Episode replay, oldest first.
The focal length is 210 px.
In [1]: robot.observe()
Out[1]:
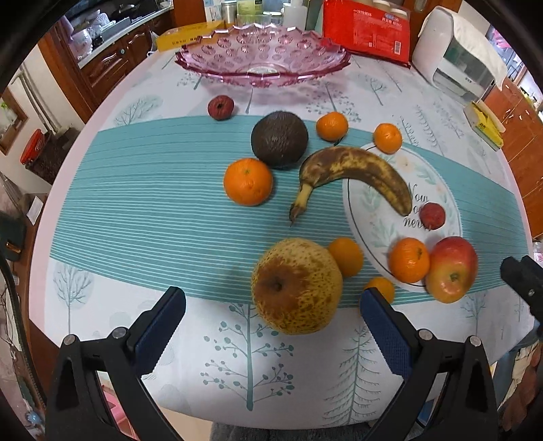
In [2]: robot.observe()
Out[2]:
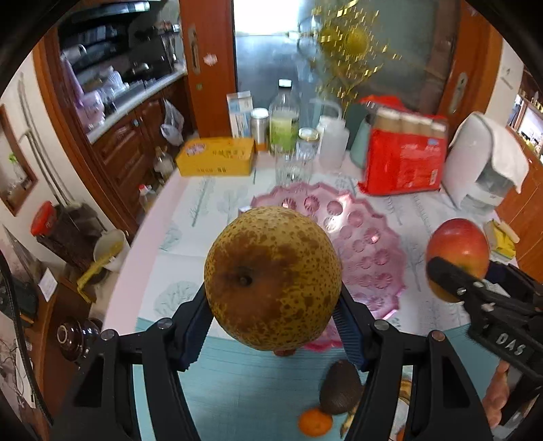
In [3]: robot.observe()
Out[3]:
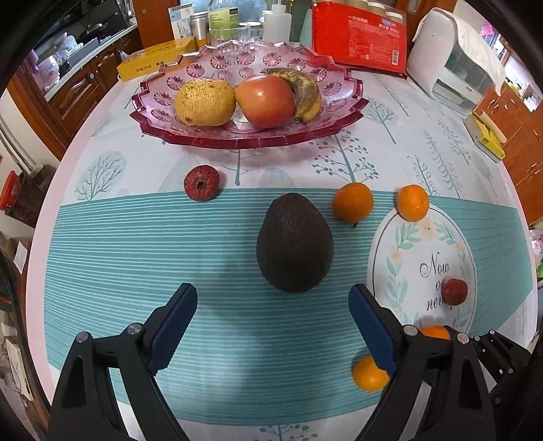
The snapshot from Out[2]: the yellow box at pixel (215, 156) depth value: 45.3 cm
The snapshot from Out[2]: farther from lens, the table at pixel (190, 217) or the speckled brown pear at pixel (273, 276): The table
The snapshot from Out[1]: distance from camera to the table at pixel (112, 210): 19.9 cm
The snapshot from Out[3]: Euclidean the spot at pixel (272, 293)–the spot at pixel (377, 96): 39.8 cm
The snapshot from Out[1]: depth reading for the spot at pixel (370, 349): 16.1 cm
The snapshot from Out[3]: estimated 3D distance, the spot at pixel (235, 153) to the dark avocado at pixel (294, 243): 14.3 cm
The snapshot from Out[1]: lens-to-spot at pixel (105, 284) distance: 17.0 cm
